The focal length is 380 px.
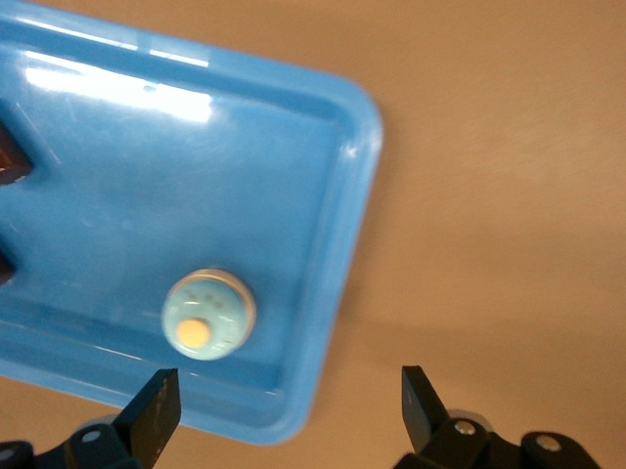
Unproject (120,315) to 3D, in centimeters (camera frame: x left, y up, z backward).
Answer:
(15.5, -6.3, -30.0)

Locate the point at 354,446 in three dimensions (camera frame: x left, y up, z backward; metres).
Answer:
(-0.032, -0.172, -0.307)

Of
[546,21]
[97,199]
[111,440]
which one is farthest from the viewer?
[97,199]

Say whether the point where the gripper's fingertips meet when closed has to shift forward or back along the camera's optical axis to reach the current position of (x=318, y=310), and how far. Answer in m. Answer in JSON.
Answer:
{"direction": "forward", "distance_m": 0.090}

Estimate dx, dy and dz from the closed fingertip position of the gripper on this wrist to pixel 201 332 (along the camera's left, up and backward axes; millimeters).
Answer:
(63, -4, -84)

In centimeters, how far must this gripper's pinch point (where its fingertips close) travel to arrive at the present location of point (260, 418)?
14.4

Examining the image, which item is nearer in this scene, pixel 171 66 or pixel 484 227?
pixel 171 66

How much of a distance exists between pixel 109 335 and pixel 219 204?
0.478ft

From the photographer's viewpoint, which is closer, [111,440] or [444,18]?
[111,440]

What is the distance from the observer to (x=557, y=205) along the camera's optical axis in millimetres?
257

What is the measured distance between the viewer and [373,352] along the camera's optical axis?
29.0 centimetres

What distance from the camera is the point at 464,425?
4.09 inches

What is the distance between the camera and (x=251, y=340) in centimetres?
29.3

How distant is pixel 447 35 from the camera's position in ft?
0.79

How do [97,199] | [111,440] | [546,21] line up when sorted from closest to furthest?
[111,440] < [546,21] < [97,199]

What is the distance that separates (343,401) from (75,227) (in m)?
0.25

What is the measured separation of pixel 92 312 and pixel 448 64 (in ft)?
1.06

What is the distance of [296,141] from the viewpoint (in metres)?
0.26

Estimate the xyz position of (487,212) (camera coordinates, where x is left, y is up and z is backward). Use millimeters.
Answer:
(-120, 16, -262)

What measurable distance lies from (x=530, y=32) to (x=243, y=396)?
32.5 centimetres

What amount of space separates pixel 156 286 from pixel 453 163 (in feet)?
0.78

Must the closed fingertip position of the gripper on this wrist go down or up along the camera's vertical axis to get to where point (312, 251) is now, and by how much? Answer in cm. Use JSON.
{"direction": "up", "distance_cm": 4.9}

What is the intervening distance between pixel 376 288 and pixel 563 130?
0.16 meters

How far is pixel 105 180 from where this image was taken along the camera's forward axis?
27.8 cm

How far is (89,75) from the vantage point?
10.33 inches

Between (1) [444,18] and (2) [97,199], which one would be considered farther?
(2) [97,199]

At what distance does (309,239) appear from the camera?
27.4 cm
